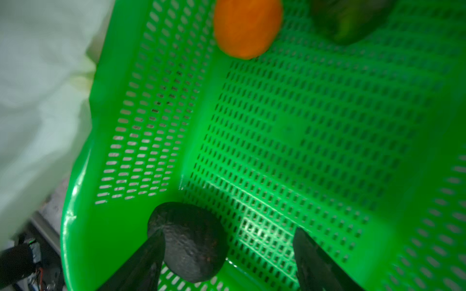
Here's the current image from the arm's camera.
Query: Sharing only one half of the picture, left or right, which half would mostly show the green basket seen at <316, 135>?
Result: Right
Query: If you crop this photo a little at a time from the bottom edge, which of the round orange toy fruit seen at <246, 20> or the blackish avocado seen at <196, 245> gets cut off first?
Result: The blackish avocado
